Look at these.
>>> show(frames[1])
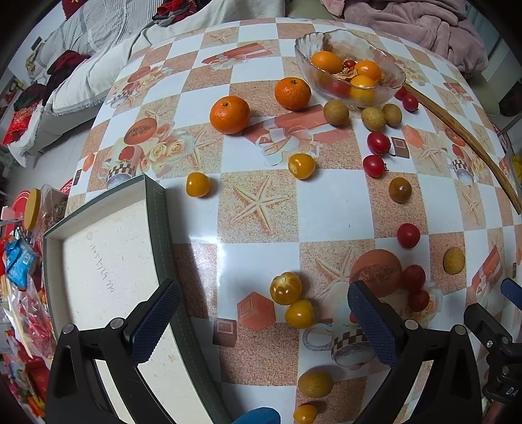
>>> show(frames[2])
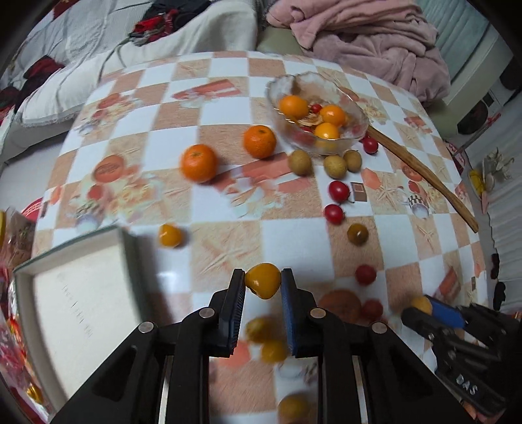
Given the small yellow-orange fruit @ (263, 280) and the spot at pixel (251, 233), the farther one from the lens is the spot at pixel (251, 233).
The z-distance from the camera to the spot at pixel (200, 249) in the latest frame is 0.18 m.
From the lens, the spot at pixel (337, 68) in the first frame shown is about 0.17 m away.
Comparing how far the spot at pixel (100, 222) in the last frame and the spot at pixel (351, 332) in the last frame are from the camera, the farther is the spot at pixel (100, 222) in the last frame.
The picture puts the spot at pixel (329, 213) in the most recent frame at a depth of 0.19 m.
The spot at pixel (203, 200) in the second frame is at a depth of 0.19 m.
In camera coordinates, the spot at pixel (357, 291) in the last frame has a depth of 0.18 m.
